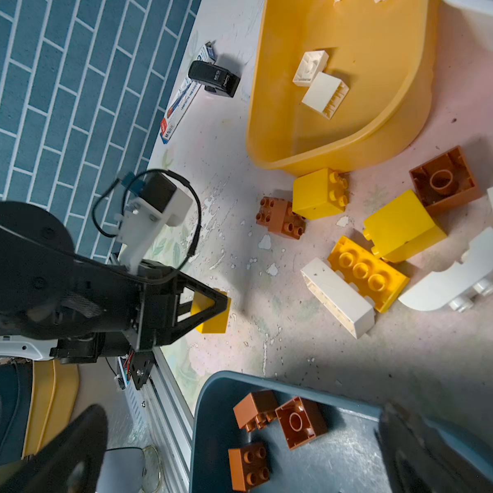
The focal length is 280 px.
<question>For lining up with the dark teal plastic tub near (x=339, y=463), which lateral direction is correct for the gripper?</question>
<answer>right</answer>
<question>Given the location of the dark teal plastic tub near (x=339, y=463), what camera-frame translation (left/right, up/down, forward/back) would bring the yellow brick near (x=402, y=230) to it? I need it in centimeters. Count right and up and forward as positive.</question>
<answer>-3.3, -17.4, 3.1</answer>
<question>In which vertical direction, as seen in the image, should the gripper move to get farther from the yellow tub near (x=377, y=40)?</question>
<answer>down</answer>
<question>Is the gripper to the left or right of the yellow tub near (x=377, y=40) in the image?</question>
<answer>left</answer>
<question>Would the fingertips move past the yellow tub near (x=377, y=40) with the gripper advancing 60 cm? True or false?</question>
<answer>True.</answer>
